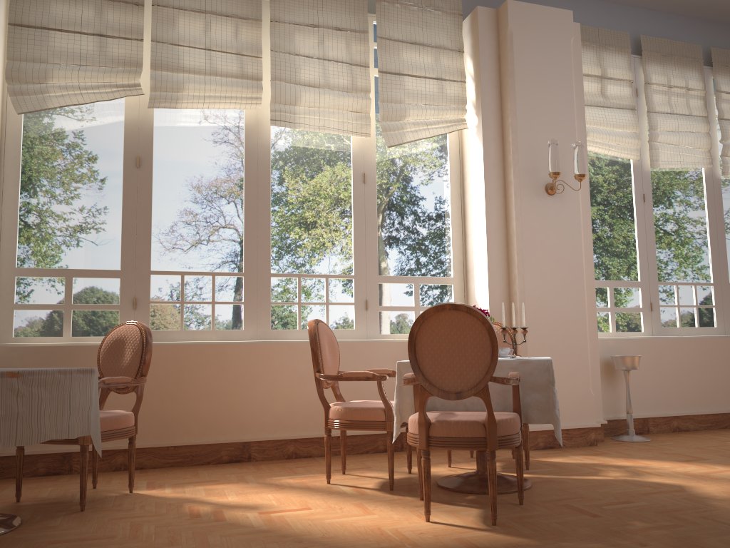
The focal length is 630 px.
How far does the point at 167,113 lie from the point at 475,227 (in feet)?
8.08

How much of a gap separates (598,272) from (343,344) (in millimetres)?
2461

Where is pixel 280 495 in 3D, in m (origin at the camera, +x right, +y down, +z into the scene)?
(-0.44, 1.10, 3.26)

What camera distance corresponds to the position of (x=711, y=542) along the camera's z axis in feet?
7.73

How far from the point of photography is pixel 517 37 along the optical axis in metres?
4.94

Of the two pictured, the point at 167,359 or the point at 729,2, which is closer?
the point at 167,359

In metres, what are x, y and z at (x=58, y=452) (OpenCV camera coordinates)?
(-1.90, 1.06, 3.93)

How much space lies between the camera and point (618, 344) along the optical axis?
5.33m

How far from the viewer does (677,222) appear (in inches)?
231

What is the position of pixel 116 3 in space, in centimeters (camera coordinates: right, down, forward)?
(-170, -189, 431)

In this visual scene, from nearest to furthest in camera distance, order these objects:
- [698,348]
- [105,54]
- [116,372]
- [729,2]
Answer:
[116,372]
[105,54]
[698,348]
[729,2]

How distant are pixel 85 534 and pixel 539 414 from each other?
2.08 m

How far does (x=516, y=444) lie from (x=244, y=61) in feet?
10.8

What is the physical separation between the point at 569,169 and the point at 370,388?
2.30 m

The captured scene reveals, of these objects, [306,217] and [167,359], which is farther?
[306,217]

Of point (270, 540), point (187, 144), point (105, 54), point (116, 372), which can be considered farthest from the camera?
point (187, 144)

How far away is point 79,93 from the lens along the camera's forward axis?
4163 mm

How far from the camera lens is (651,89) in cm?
590

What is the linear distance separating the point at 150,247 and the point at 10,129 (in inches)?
46.3

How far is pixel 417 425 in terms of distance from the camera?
2.80 meters

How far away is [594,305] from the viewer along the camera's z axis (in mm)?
5063

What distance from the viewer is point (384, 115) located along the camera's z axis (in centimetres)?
483
